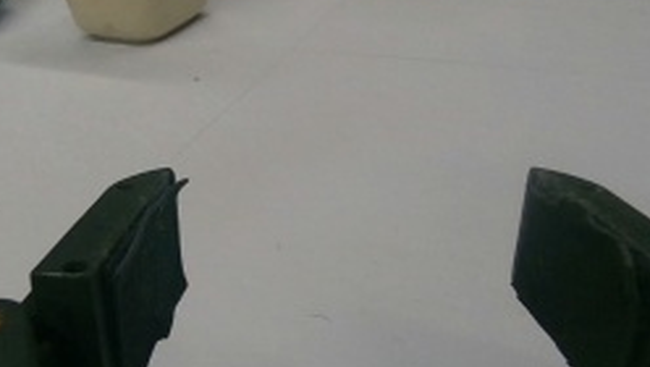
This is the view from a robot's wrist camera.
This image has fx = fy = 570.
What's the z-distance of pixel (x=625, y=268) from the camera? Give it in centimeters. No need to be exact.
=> Pixel (x=625, y=268) is at a depth of 8cm.
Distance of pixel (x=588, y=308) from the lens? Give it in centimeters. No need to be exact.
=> In camera coordinates, pixel (x=588, y=308) has a depth of 8cm.
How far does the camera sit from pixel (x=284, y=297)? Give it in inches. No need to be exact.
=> Pixel (x=284, y=297) sits 8in from the camera.
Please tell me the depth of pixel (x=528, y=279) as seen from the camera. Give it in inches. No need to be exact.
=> Pixel (x=528, y=279) is at a depth of 4in.
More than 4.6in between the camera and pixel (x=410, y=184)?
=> Yes.
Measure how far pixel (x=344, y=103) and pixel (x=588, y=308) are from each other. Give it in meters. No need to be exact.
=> The vector from pixel (x=344, y=103) to pixel (x=588, y=308) has a length of 0.23m.
